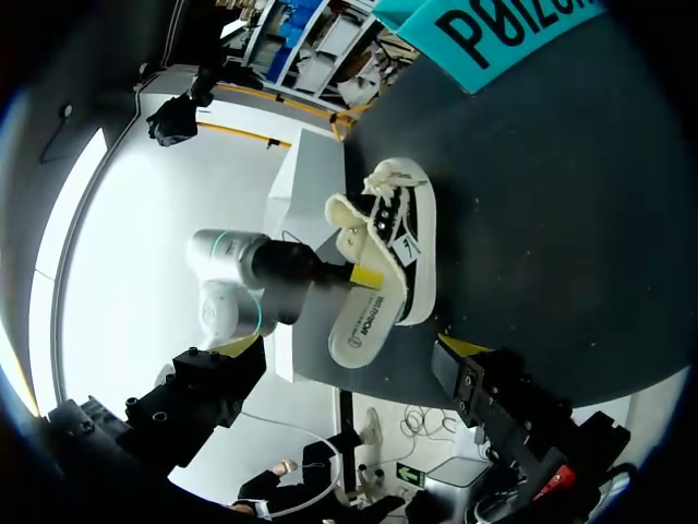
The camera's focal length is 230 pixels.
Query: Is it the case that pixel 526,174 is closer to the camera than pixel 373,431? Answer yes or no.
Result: yes
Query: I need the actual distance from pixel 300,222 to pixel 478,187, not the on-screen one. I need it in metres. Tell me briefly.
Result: In the real scene, pixel 300,222 and pixel 478,187 are separated by 0.393 meters, point to point.
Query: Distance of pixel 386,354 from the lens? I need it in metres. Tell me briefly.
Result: The z-distance from the camera to pixel 386,354 is 0.346 meters.
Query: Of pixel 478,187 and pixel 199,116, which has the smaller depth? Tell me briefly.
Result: Between pixel 199,116 and pixel 478,187, the nearer to the camera turns out to be pixel 478,187.
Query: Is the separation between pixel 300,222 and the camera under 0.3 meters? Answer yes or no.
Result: no
